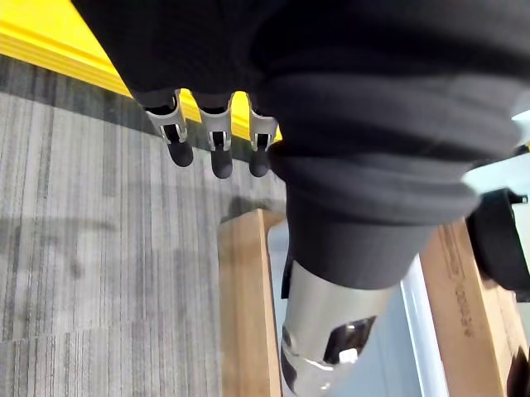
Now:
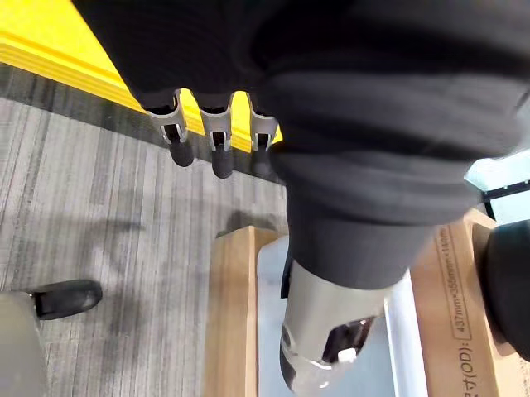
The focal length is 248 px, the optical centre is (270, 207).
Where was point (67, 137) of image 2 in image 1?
[73, 132]
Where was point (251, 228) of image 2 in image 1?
[259, 211]
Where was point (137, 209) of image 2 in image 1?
[146, 200]
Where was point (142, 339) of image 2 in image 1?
[165, 319]
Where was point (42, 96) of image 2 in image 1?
[44, 90]
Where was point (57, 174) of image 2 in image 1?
[68, 168]
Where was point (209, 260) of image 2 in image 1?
[217, 244]
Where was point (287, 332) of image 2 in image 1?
on the gripper
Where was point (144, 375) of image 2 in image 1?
[170, 350]
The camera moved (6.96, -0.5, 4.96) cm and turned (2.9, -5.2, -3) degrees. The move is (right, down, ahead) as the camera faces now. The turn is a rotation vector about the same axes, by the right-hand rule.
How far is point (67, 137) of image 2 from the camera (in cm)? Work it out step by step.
Match in image 1: (73, 132)
Lens distortion: small
With the camera's turn undone = (73, 132) rotated by (-2.9, 5.2, 3) degrees = (113, 141)
Shift in x = 113 - 67 = 46 px
Pixels from centre = 113 - 270 = -157 px
Depth = (focal length * move right - pixels from centre * move ahead) / shift = (248 * 6.96 - (-157) * 4.96) / 46 = (1726.08 - (-778.72)) / 46 = 2504.8 / 46 = 54.5 cm
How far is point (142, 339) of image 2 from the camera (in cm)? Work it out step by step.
Match in image 1: (165, 319)
Lens distortion: small
With the camera's turn undone = (165, 319) rotated by (-2.9, 5.2, 3) degrees = (183, 325)
Shift in x = 183 - 142 = 41 px
Pixels from centre = 183 - 270 = -87 px
Depth = (focal length * move right - pixels from centre * move ahead) / shift = (248 * 6.96 - (-87) * 4.96) / 41 = (1726.08 - (-431.52)) / 41 = 2157.6 / 41 = 52.6 cm
